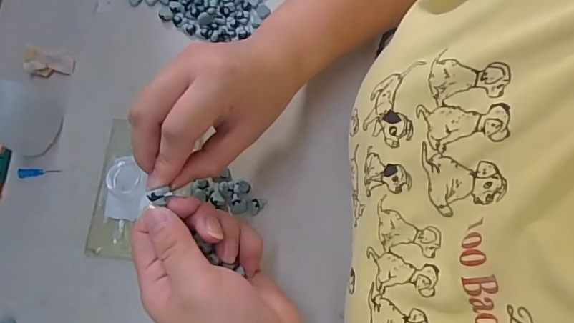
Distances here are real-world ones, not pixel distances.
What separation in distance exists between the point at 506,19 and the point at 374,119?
3.43 inches

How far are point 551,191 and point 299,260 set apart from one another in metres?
0.185

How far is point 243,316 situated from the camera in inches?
8.42

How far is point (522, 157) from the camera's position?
186 millimetres

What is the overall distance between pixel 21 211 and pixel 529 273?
33.5 cm

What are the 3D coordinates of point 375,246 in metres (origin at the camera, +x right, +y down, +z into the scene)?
(0.051, 0.049, 0.248)

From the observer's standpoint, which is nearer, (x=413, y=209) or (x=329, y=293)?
(x=413, y=209)

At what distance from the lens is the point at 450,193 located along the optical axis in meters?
0.219

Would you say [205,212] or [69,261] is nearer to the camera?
[205,212]

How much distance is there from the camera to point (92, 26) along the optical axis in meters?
0.372

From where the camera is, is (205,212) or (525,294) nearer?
(525,294)

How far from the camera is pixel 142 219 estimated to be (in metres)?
0.246

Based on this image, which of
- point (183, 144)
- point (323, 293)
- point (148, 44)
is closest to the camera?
point (183, 144)

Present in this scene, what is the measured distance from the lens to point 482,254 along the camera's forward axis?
0.188 m

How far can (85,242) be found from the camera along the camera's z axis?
32.0 cm

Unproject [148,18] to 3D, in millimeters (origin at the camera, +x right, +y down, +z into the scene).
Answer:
(-121, -126, 377)

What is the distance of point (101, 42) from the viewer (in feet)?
1.216

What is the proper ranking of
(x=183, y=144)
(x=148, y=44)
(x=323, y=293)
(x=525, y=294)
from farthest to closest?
(x=148, y=44) → (x=323, y=293) → (x=183, y=144) → (x=525, y=294)

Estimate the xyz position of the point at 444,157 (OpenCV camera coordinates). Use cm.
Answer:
(8.1, -0.2, 22.2)

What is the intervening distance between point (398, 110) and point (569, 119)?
0.302ft

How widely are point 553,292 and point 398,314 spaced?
7.7 cm

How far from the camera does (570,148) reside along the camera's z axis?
0.169m

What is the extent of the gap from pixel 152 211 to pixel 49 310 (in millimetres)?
138
